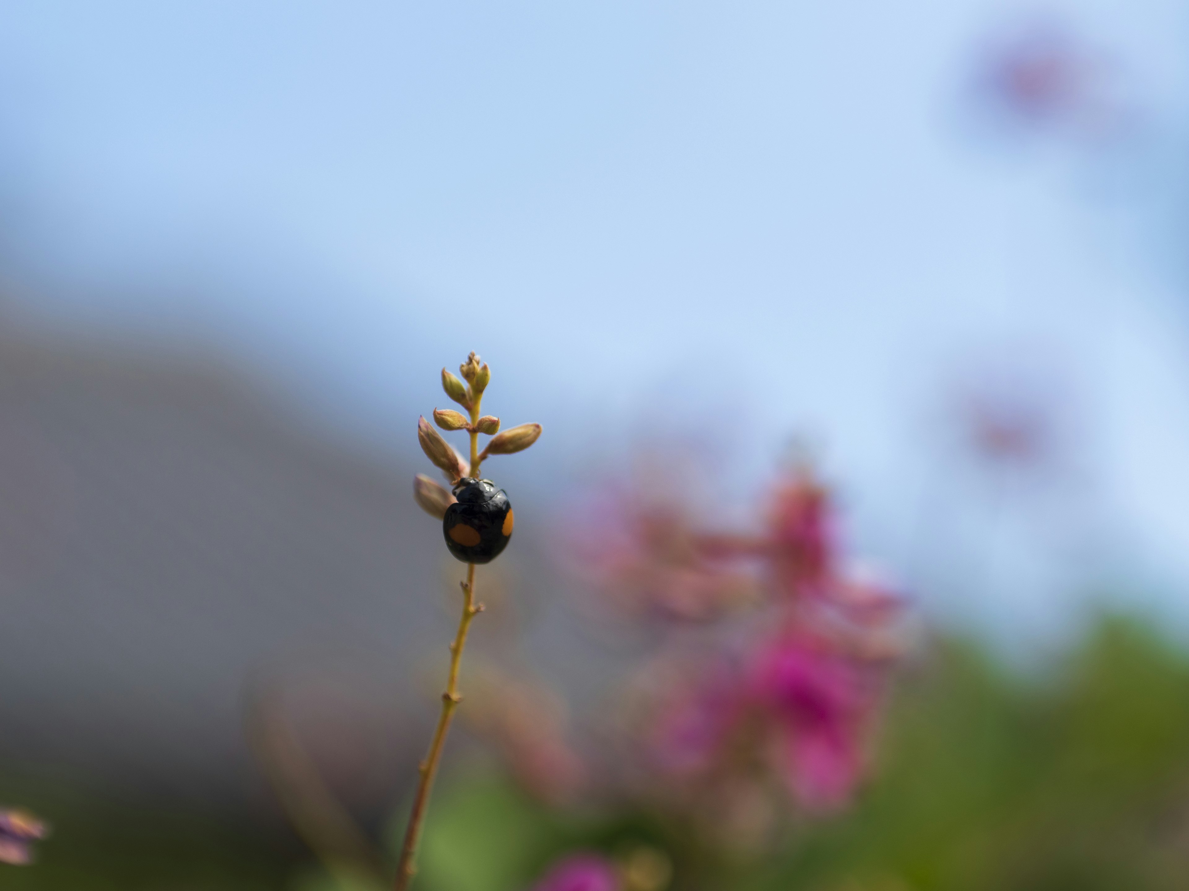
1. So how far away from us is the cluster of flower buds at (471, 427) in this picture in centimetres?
10.1
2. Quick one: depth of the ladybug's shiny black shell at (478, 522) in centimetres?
9.8
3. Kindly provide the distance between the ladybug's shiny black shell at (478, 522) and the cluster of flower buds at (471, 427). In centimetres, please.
0.7
